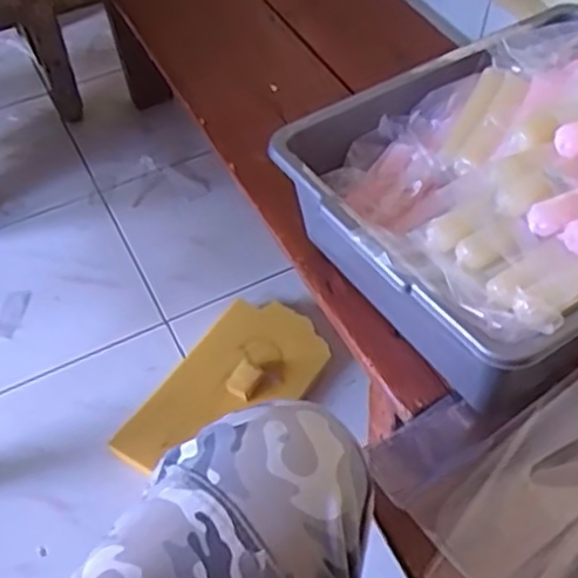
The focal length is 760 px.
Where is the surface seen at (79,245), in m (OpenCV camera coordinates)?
(-0.320, -0.067, 1.201)

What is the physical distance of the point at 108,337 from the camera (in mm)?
1078

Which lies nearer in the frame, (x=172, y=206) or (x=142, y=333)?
(x=142, y=333)

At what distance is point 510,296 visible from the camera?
51.6cm

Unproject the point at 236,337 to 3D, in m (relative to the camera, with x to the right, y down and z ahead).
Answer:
(-0.069, 0.063, 1.025)

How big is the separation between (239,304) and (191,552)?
605 millimetres

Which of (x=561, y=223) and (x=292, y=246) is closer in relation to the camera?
(x=561, y=223)

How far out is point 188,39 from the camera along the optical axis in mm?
1153

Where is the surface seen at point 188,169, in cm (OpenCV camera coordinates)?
(-16.6, -19.9, 128.3)

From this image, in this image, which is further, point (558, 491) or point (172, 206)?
point (172, 206)

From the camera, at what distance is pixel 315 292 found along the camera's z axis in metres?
0.727

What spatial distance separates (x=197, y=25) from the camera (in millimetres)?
1124

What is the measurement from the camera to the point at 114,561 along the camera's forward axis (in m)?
0.475

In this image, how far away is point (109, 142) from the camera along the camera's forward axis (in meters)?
1.362

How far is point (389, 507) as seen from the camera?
22.03 inches

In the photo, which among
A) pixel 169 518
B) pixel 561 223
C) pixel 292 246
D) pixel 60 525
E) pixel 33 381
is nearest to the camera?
pixel 169 518

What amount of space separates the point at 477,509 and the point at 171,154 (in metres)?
0.901

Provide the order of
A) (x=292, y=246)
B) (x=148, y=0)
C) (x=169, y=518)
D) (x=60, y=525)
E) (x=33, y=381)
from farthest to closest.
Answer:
1. (x=148, y=0)
2. (x=33, y=381)
3. (x=60, y=525)
4. (x=292, y=246)
5. (x=169, y=518)

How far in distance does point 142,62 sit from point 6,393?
0.574 metres

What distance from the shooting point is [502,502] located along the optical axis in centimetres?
56.5

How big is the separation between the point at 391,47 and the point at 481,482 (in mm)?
735

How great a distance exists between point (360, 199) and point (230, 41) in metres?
0.513

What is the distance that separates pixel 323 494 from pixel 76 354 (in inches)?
26.27
